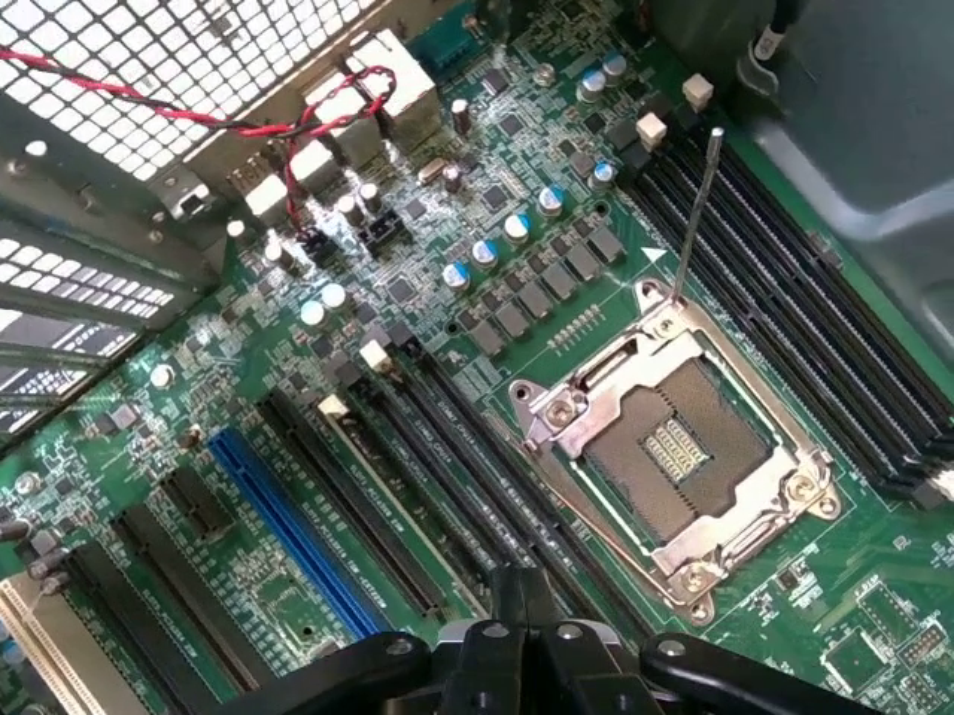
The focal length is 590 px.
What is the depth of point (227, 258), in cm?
20.7
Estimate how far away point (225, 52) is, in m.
0.15
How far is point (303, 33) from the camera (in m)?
0.16
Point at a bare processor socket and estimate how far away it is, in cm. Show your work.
Location: (678, 446)
Edge pixels: (586, 522), (762, 377)
Size in pixels = √((762 − 586)² + (522 − 377)²) = 228 px
Real size ≈ 7.8 cm
Depth = focal length × real size / size in pixels = 590 × 7.8 / 228 = 20.2 cm
